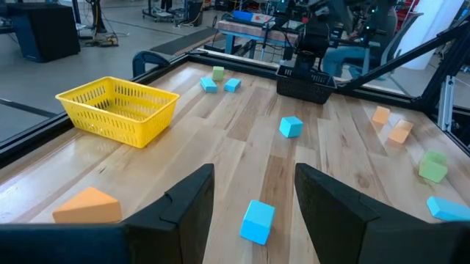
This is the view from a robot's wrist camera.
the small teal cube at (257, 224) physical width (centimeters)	3.0
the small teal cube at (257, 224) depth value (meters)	0.249
